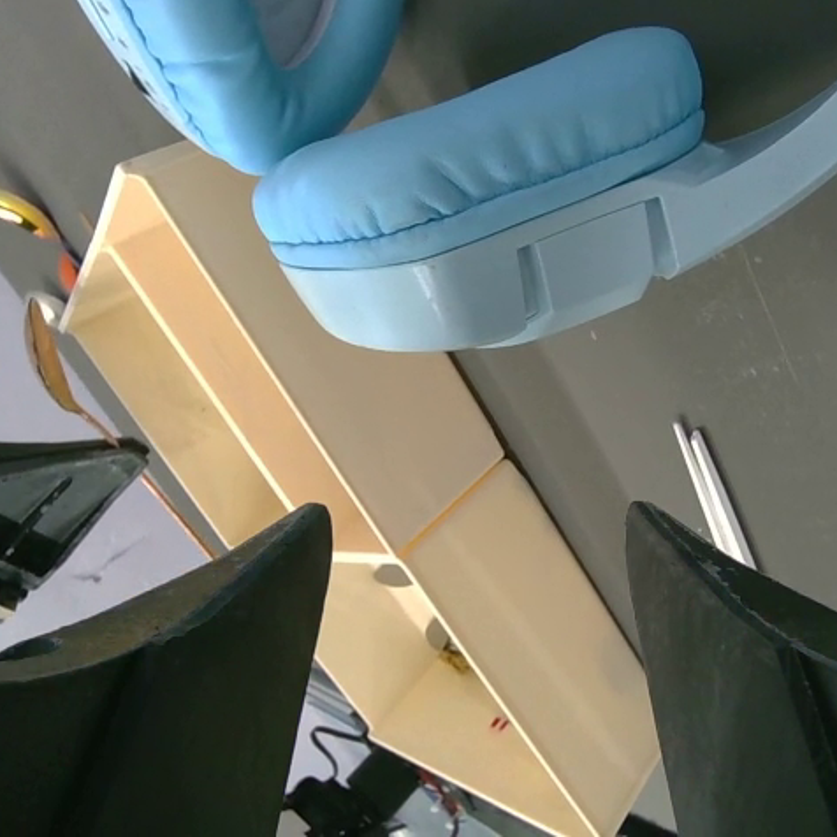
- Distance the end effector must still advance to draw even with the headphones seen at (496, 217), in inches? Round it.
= 1
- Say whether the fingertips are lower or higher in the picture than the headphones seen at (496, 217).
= lower
